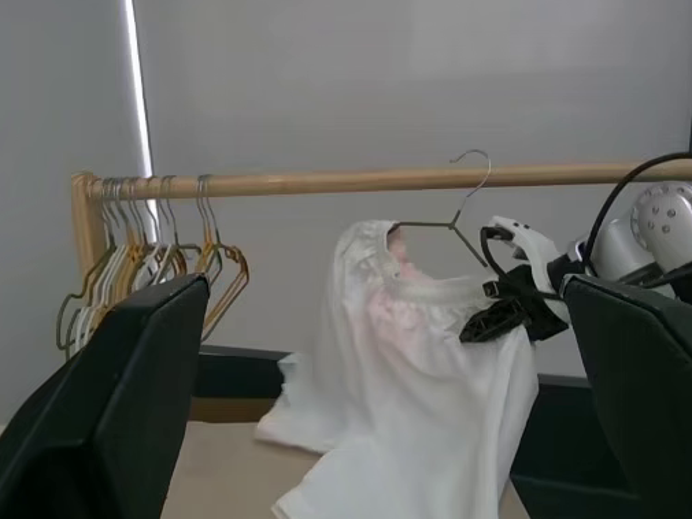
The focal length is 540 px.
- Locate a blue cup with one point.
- I'd need a view that shows the blue cup, and this one doesn't.
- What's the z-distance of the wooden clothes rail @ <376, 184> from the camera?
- About 69.0 centimetres.
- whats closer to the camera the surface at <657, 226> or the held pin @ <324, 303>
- I can't see the held pin here.
